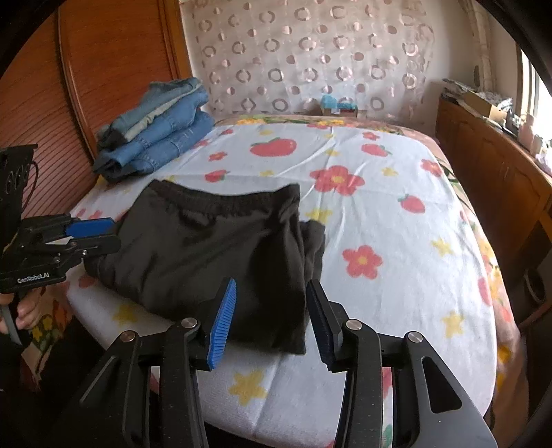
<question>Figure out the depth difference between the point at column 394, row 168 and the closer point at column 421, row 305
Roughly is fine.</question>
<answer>13 centimeters</answer>
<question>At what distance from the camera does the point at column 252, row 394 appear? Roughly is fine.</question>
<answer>10 centimeters</answer>
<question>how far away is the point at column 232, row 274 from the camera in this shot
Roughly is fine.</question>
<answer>15 centimeters</answer>
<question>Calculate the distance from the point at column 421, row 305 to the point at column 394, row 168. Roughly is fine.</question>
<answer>20 centimeters</answer>
